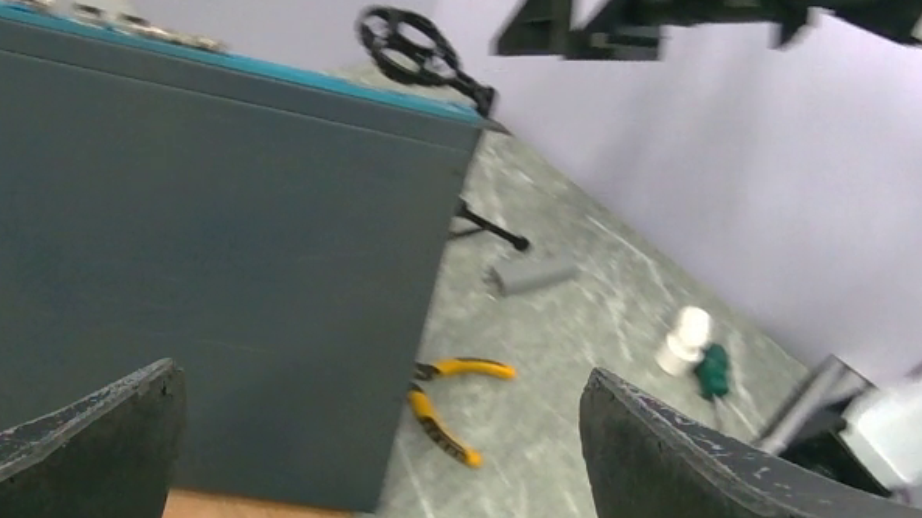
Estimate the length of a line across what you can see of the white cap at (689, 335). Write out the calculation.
Actual span ≈ 7.1 cm
Edges: (670, 372), (703, 310)
Apparent span = √((703 - 670)² + (372 - 310)²) = 70 px
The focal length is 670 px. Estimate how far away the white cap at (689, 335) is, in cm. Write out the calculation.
Depth = focal length × actual span / apparent span = 670 × 7.1 / 70 = 68.0 cm
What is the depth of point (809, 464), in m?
0.499
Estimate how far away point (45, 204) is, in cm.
38.2
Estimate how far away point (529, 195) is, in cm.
85.2
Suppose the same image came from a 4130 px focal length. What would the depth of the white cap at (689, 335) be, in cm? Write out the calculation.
Depth = focal length × actual span / apparent span = 4130 × 7.1 / 70 = 418.9 cm
